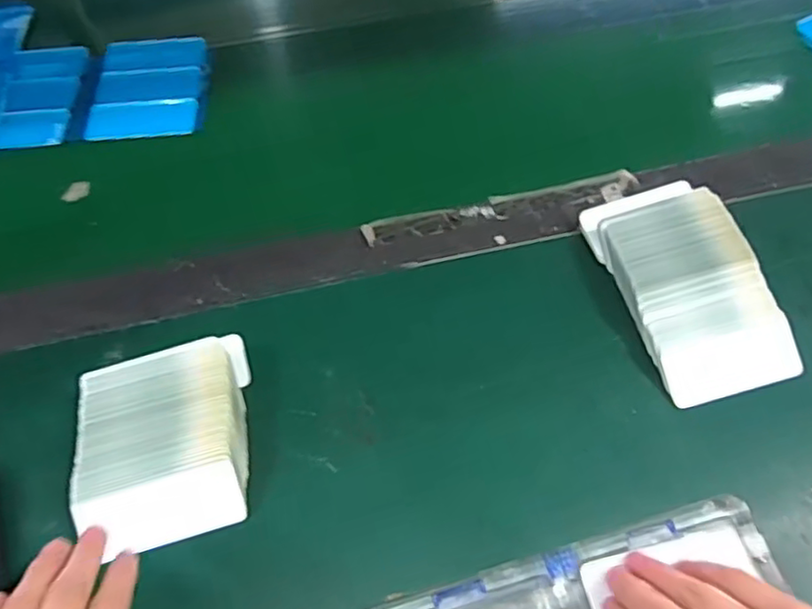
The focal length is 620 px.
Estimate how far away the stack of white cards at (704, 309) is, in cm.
39.4
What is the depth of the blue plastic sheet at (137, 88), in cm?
51.4
